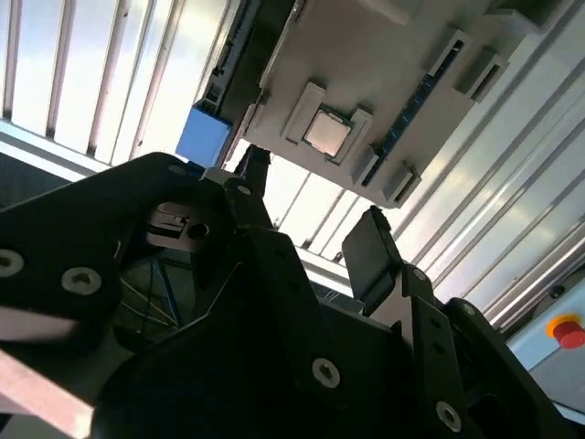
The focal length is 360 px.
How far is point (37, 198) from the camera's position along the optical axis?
0.08m

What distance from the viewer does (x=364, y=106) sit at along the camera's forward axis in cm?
31.4

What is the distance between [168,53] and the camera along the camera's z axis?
30.7 cm

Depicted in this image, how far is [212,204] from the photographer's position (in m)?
0.10

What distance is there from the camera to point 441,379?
0.08 metres

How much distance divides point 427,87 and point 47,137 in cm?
35.4

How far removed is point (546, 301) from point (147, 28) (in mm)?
491

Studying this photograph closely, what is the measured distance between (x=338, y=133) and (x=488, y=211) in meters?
0.18

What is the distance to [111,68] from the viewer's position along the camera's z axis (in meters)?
0.32

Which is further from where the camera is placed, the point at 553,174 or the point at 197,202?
the point at 553,174

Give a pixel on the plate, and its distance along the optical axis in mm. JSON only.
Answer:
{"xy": [384, 64], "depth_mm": 297}

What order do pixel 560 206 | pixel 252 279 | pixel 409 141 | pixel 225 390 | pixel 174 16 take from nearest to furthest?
pixel 225 390 < pixel 252 279 < pixel 174 16 < pixel 409 141 < pixel 560 206

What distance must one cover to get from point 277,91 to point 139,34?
12.4 centimetres

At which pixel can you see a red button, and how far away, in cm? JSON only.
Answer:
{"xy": [567, 332], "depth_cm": 38.0}

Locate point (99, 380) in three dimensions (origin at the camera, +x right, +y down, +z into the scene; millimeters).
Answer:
(-32, 28, 60)

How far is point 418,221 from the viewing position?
1.253 ft

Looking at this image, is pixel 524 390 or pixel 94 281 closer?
pixel 94 281

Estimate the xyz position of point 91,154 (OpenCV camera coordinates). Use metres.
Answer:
(-0.199, -0.063, 0.359)

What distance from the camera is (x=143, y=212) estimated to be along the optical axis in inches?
3.56
